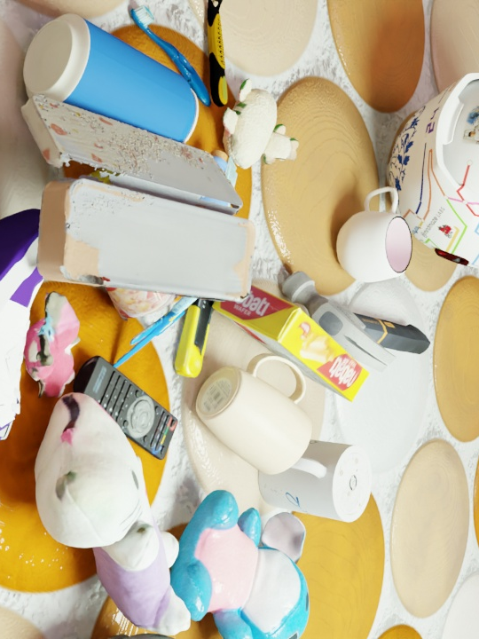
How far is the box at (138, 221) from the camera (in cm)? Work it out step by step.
Opposite edges: (39, 227), (253, 227)
Real size ~ 17.0 cm
Size in pixels = 253 - 39 = 214 px
Focal length ~ 810 px
Distance = focal length * real size / size in pixels = 810 * 17.0 / 214 = 64.3 cm
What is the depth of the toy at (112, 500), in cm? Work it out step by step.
Opposite edges: (61, 396), (170, 635)
Real size ~ 22.4 cm
Size in pixels = sqrt((170 - 61)**2 + (635 - 396)**2) = 263 px
Distance = focal length * real size / size in pixels = 810 * 22.4 / 263 = 69.0 cm
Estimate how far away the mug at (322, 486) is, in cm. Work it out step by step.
Opposite edges: (257, 481), (372, 481)
Real size ~ 12.7 cm
Size in pixels = 372 - 257 = 115 px
Distance = focal length * real size / size in pixels = 810 * 12.7 / 115 = 89.5 cm
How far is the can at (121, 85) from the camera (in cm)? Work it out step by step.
Opposite edges: (28, 47), (198, 101)
Real size ~ 15.3 cm
Size in pixels = sqrt((198 - 28)**2 + (101 - 47)**2) = 178 px
Distance = focal length * real size / size in pixels = 810 * 15.3 / 178 = 69.6 cm
